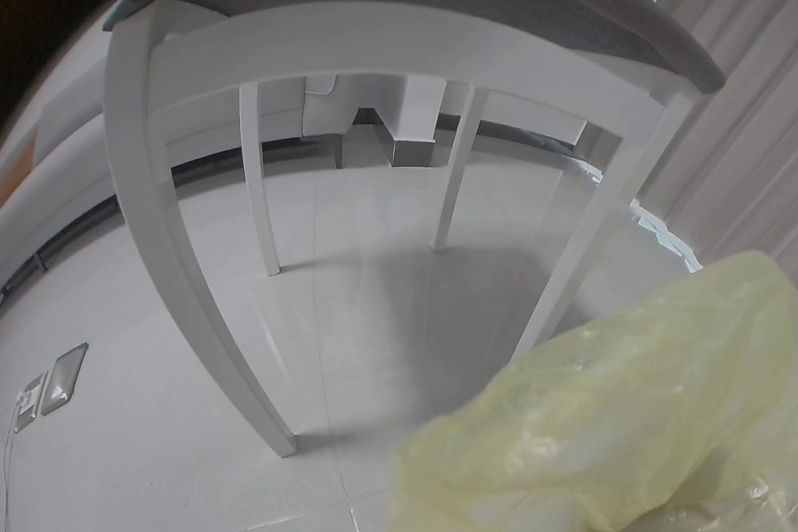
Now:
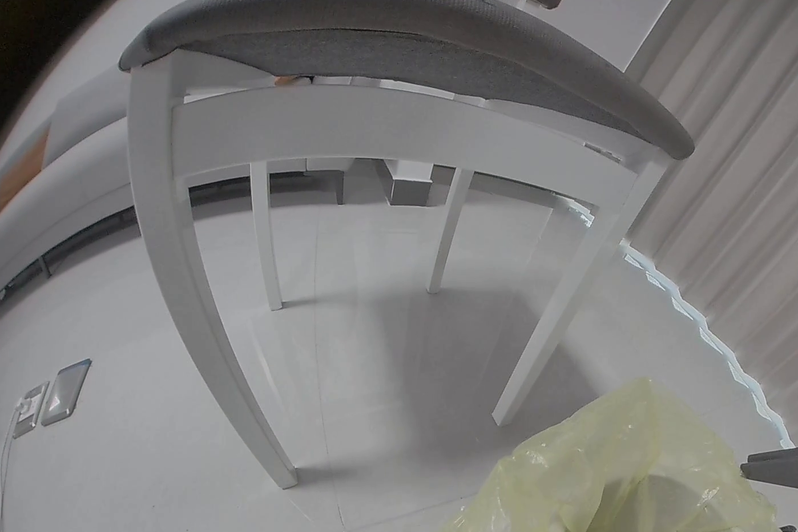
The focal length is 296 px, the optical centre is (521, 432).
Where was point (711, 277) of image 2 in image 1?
[727, 243]
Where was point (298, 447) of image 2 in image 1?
[297, 414]
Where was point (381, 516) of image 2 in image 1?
[387, 482]
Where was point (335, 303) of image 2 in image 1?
[335, 265]
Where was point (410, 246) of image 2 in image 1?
[413, 206]
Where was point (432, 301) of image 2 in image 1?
[438, 259]
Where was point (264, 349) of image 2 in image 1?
[261, 315]
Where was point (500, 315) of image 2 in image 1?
[510, 274]
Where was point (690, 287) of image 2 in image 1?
[705, 252]
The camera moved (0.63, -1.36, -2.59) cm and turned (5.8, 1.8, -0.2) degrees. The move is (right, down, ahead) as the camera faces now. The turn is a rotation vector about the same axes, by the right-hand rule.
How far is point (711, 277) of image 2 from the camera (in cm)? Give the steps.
Same point in image 1: (727, 243)
Lens distortion: too large to triangulate
Depth by eye ≈ 112.6 cm
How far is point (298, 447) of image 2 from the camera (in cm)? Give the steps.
Same point in image 1: (297, 414)
Lens distortion: too large to triangulate
Depth by eye ≈ 34.8 cm
